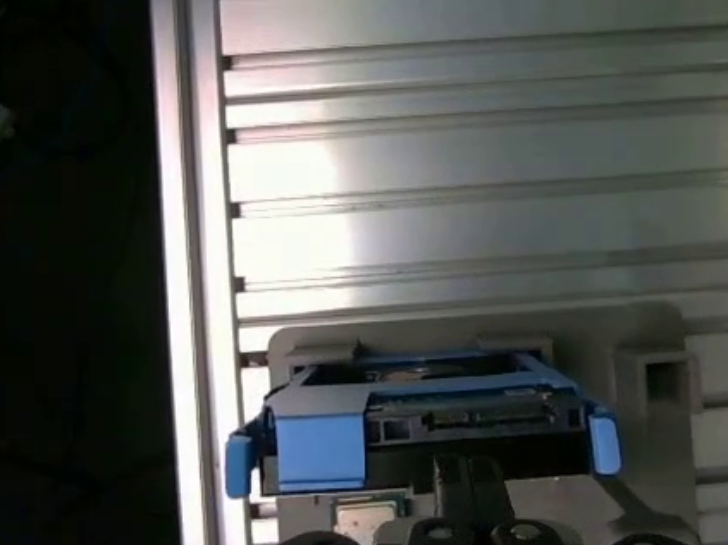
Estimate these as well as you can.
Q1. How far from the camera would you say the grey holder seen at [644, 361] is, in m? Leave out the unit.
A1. 0.312

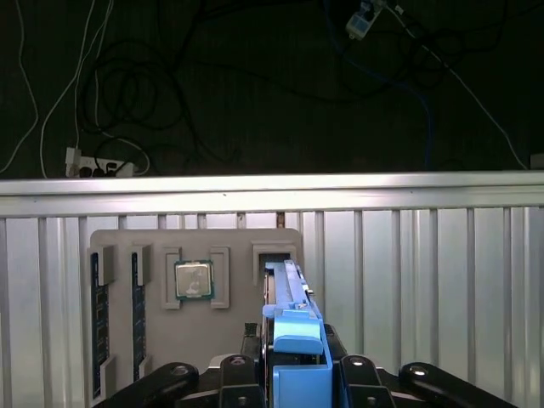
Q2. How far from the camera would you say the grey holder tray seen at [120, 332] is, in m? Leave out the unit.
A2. 0.327

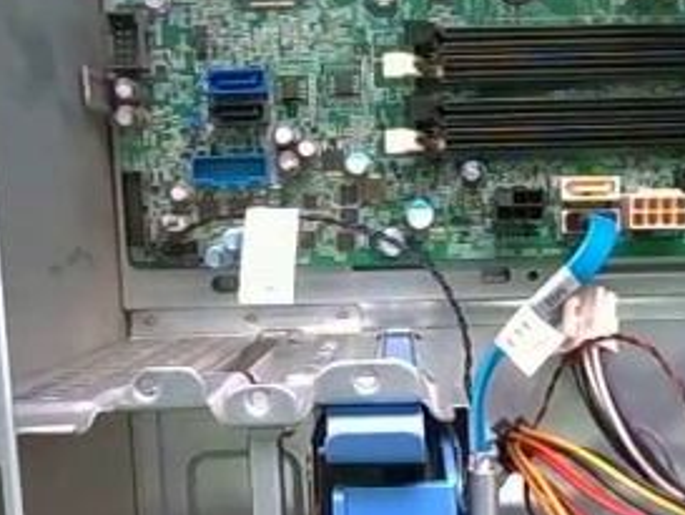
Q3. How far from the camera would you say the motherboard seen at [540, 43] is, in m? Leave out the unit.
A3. 0.293

